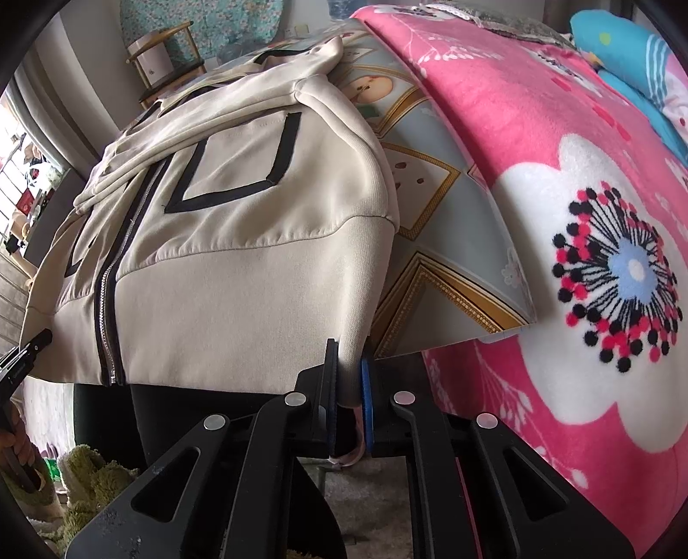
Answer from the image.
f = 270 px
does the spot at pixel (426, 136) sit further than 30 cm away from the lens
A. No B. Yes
A
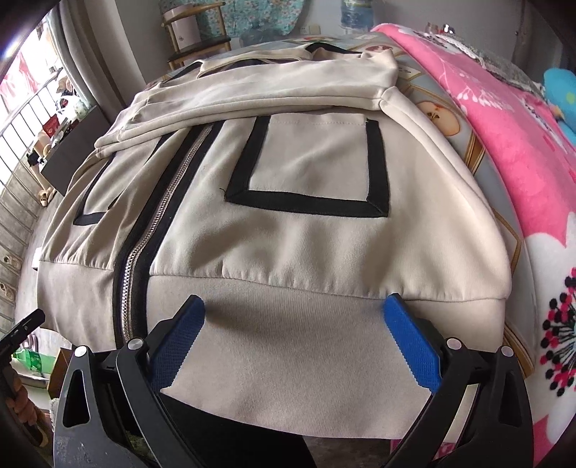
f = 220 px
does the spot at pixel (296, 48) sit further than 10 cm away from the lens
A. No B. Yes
B
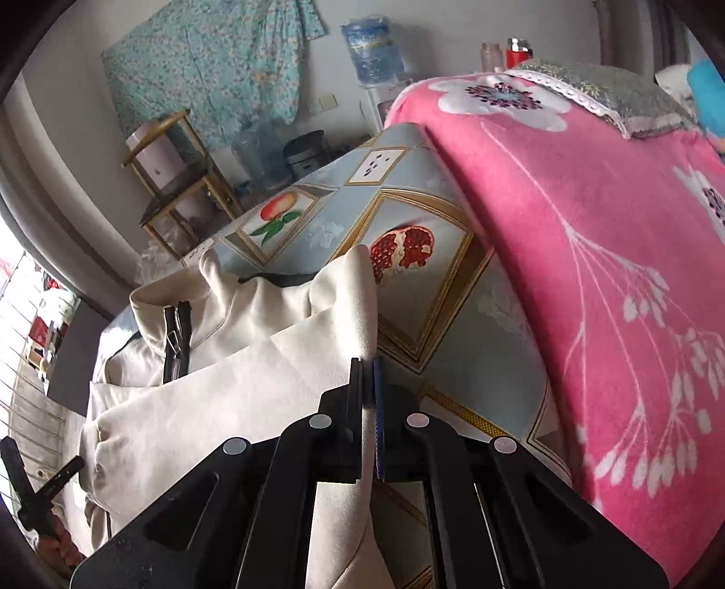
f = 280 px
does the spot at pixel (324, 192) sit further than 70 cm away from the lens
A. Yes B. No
B
